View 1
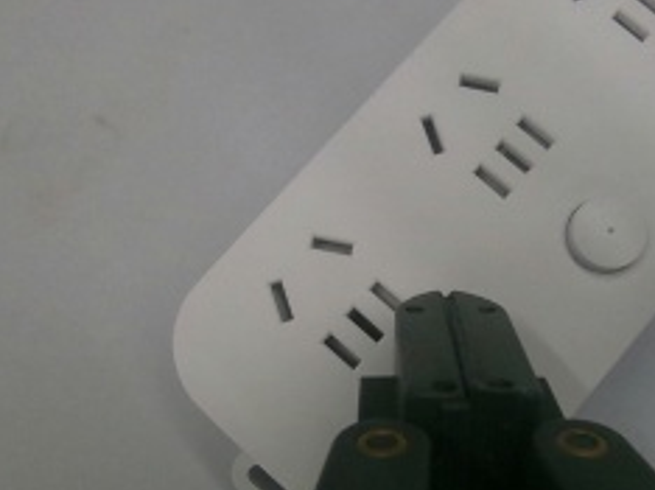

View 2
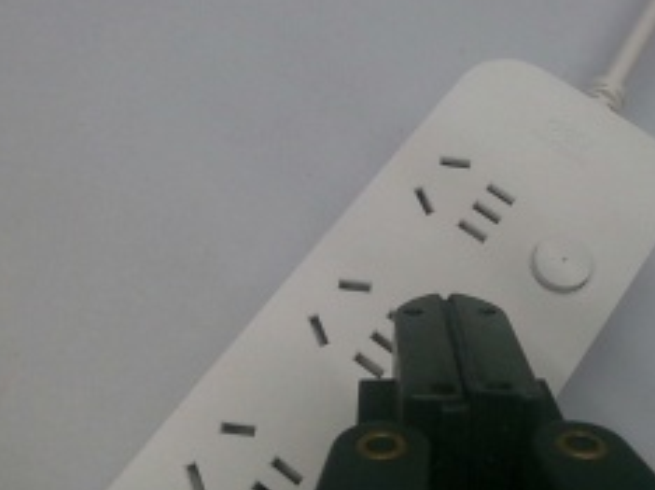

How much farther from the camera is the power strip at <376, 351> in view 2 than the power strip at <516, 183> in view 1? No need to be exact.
3 cm
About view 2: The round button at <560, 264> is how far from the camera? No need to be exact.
15 cm
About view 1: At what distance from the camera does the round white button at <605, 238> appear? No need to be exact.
11 cm
